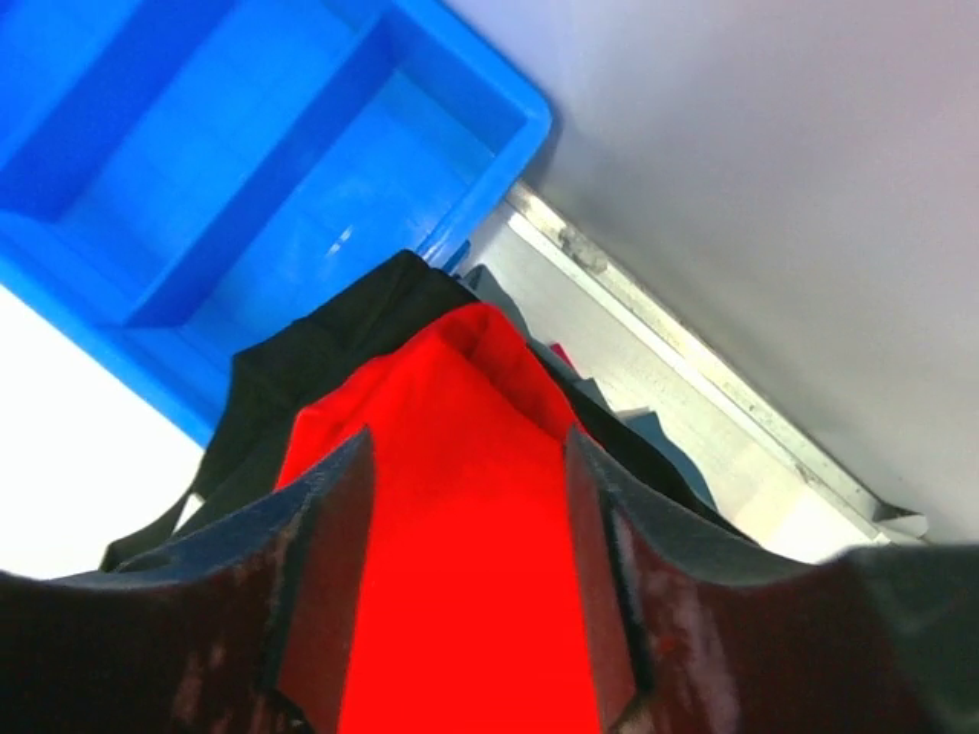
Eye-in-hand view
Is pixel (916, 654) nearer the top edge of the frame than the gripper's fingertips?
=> Nope.
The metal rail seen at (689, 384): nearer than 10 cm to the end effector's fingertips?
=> Nope.
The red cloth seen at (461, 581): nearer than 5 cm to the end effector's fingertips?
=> Nope.
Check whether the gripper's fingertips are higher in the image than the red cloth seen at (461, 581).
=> Yep.
